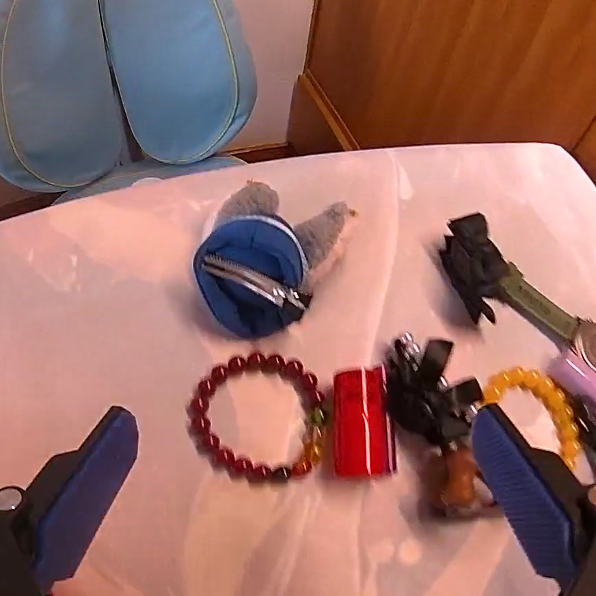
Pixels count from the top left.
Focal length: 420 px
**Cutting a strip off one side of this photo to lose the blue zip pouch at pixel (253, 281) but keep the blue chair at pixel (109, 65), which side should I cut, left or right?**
right

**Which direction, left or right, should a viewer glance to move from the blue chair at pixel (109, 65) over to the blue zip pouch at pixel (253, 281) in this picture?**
right

